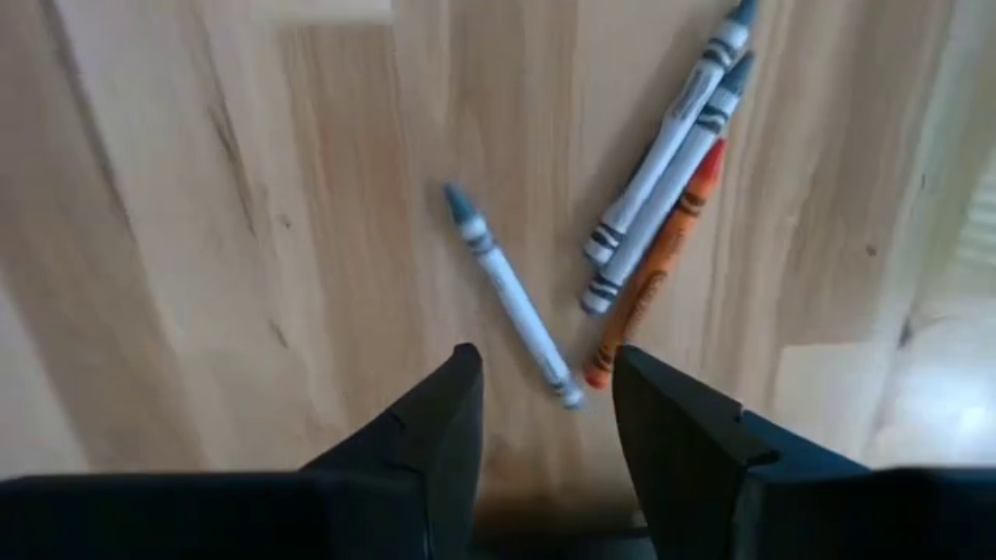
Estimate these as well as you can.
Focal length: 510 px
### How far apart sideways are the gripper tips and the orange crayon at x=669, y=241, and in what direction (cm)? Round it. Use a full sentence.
To line the gripper up with the orange crayon at x=669, y=241, it needs to move 4 cm right.

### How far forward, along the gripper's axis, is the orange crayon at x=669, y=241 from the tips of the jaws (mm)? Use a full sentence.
The gripper's remaining advance to be level with the orange crayon at x=669, y=241 is 60 mm.

